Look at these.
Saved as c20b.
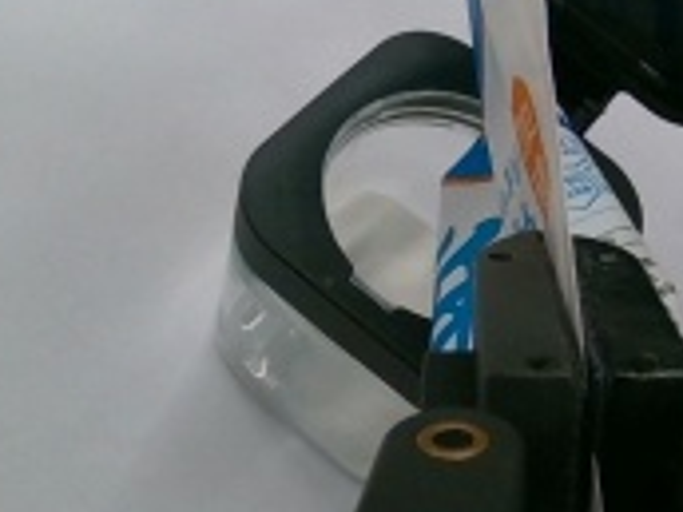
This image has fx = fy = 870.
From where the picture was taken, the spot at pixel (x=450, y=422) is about 8 cm away.
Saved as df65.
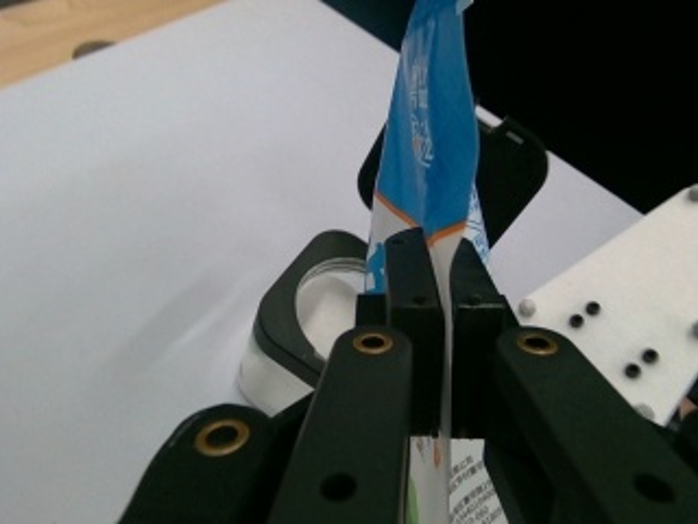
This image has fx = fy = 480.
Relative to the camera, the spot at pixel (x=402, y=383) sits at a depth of 7 cm.
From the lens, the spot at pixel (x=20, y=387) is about 23 cm away.
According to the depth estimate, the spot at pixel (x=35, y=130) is 31 cm from the camera.
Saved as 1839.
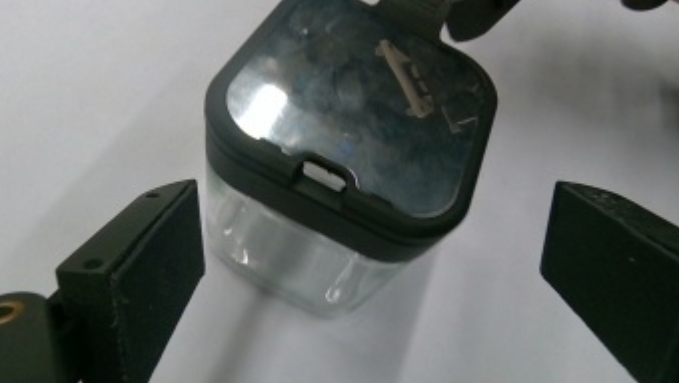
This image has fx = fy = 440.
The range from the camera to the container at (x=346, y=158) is 11 cm.
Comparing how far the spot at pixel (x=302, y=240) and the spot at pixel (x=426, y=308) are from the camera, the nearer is the spot at pixel (x=302, y=240).
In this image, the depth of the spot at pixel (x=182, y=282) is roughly 9 cm.
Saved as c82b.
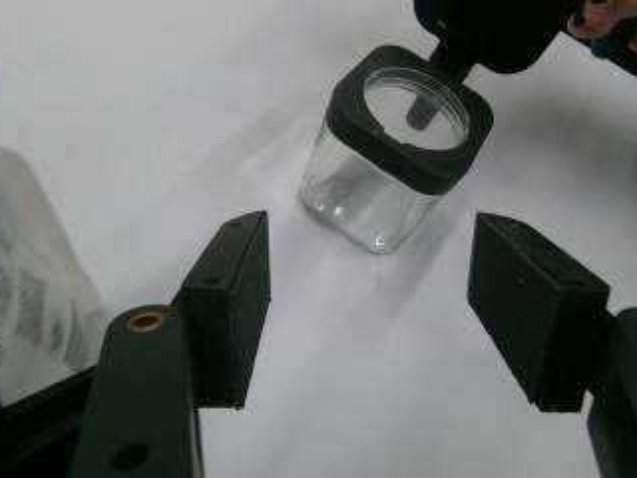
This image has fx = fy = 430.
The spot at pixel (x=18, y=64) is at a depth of 27 cm.
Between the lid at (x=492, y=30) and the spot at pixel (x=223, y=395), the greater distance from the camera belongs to the lid at (x=492, y=30).
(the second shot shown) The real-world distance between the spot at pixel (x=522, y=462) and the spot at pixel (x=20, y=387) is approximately 24 cm.
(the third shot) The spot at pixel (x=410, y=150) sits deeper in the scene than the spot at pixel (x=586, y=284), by 3 cm.
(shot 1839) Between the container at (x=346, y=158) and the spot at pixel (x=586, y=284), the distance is 6 cm.
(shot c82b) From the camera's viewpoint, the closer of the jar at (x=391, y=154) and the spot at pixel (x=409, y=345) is the jar at (x=391, y=154).
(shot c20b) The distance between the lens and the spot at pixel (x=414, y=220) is 27 cm.
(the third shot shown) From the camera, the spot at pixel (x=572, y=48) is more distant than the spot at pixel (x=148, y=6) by 8 cm.
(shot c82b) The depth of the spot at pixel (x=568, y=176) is 34 cm.
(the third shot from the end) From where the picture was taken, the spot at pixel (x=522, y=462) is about 7 cm away.
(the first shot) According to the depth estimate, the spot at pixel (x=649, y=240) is 29 cm from the camera.
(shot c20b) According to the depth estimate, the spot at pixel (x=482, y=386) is 8 cm from the camera.
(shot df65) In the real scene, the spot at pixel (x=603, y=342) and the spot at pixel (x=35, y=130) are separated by 35 cm, point to point.
